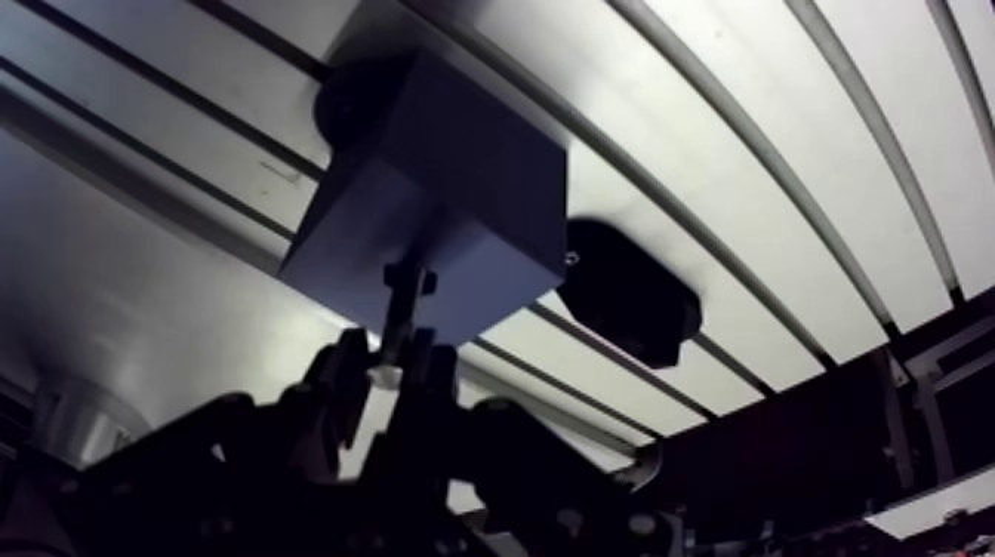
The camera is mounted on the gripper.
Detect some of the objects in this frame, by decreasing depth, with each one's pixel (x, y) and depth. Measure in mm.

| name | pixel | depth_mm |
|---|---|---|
| black plastic part | [612, 286] | 254 |
| black round object | [357, 97] | 206 |

